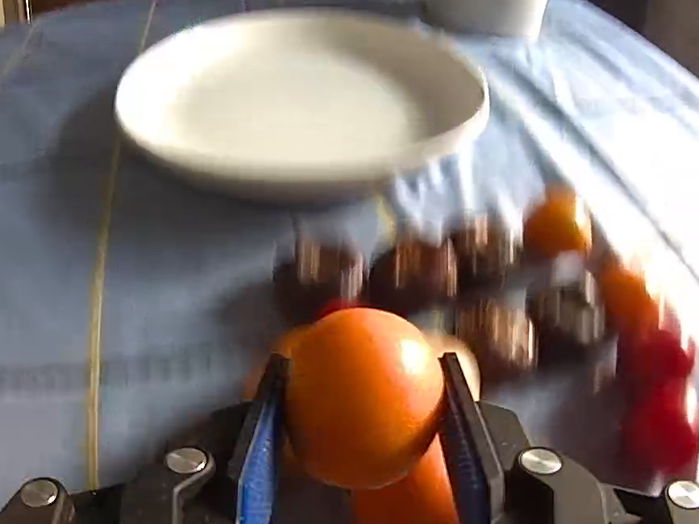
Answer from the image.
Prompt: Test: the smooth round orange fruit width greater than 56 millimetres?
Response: No.

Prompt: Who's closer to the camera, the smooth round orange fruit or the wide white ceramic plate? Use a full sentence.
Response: Of the smooth round orange fruit and the wide white ceramic plate, nearest the camera position is the smooth round orange fruit.

